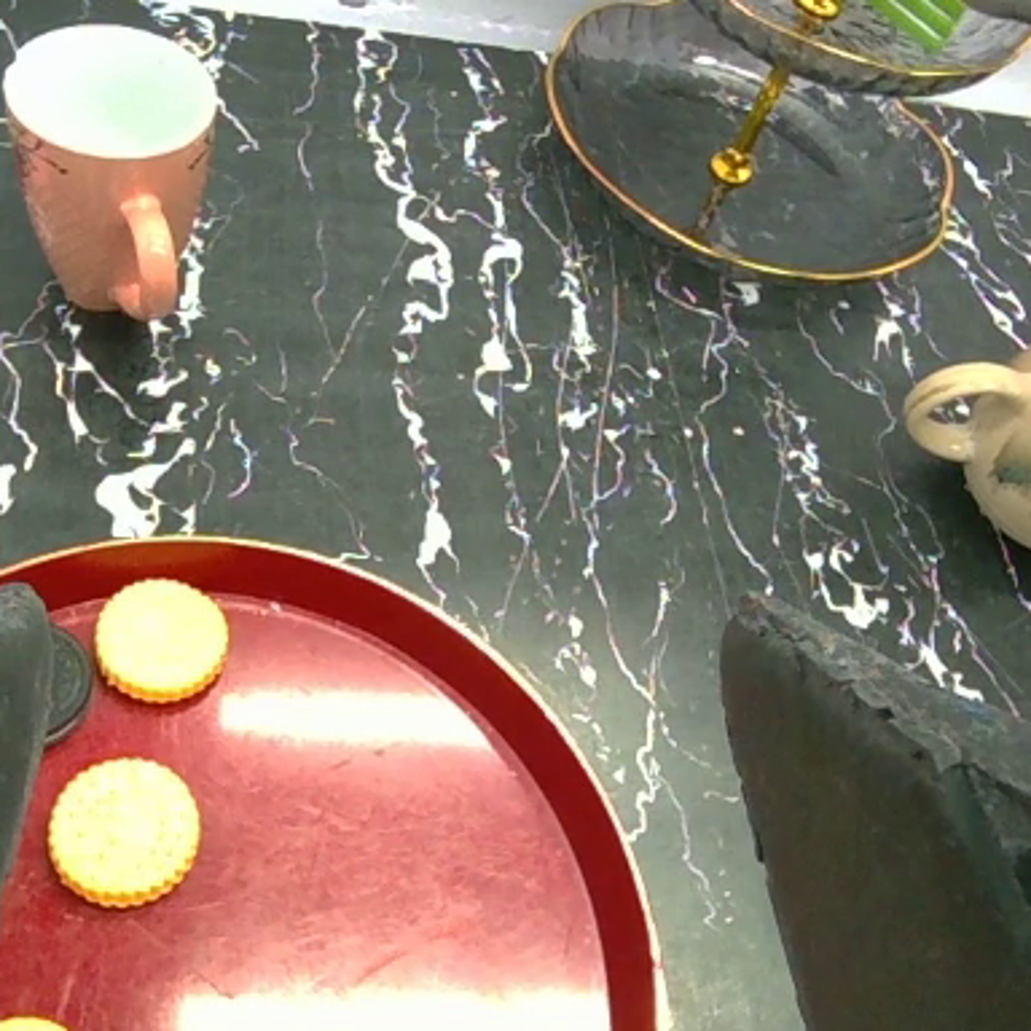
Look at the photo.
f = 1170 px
Q: In photo terms, if a rope tied to the pink-sided mug is pulled leftwards, does the pink-sided mug move toward the centre or away from the centre?
A: away from the centre
Q: Taking x to grow rightward, would the offset dx = x_object - x_centre for the pink-sided mug be positive or negative?
A: negative
